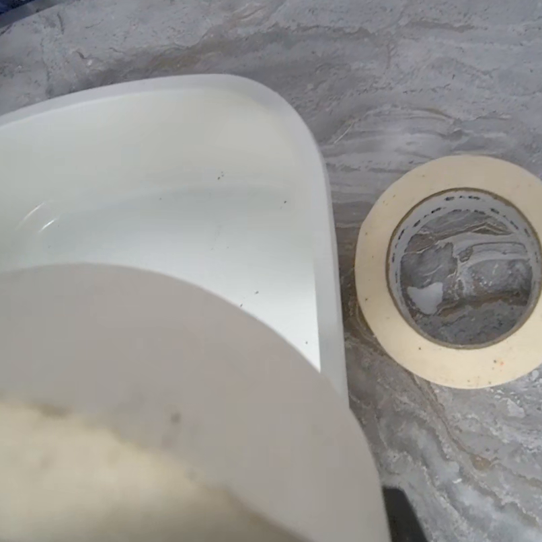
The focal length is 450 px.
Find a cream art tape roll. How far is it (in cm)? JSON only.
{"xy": [487, 185], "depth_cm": 24.2}
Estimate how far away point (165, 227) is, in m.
0.342
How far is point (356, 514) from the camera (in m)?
0.063
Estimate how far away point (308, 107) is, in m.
0.326
